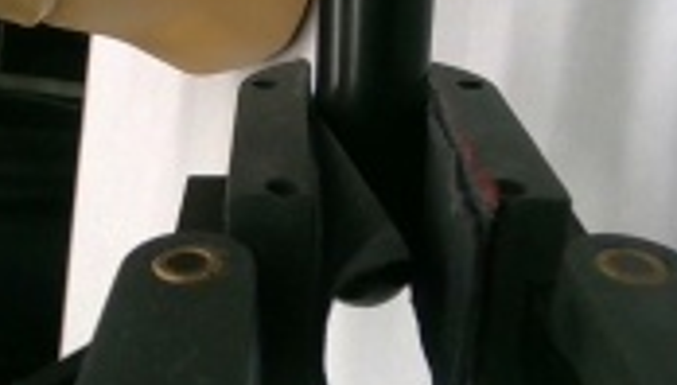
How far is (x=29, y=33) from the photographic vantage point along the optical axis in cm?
156.3

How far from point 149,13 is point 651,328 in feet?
0.493

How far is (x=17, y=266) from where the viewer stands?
166.5 centimetres

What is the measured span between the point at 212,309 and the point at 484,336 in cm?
2.7

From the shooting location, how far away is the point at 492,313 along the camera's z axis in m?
0.078

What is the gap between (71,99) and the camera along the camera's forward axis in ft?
5.289

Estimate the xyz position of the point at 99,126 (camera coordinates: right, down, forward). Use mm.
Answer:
(-112, -31, 386)

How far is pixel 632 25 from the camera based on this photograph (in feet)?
0.391

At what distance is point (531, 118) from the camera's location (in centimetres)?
13.6

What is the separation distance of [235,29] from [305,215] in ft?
0.427

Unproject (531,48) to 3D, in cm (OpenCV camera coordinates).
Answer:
(3.1, -2.3, 13.6)

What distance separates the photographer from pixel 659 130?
115 mm

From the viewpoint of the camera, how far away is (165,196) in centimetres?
29.5

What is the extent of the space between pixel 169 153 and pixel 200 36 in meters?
0.101

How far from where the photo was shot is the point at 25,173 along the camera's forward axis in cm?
167.9

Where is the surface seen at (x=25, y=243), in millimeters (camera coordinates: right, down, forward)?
(-619, 99, 1648)
